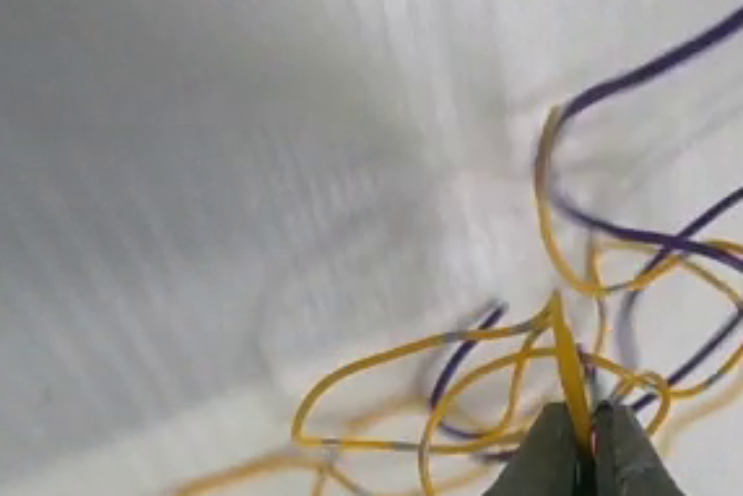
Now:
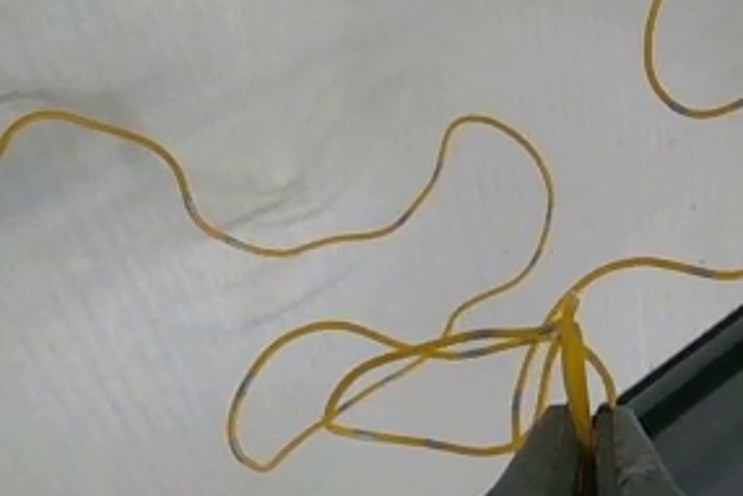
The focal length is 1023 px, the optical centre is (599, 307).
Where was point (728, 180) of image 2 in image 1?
out of view
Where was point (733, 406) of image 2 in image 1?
out of view
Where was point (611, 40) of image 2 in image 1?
out of view
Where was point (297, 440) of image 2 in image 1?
out of view
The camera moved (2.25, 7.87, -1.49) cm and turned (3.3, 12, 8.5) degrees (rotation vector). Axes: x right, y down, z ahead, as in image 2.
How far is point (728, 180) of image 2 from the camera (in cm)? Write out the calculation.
Match in image 1: out of view, so can't triangulate
Estimated depth ≈ 35.9 cm
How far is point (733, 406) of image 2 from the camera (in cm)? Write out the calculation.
Match in image 1: out of view, so can't triangulate
Estimated depth ≈ 45.5 cm
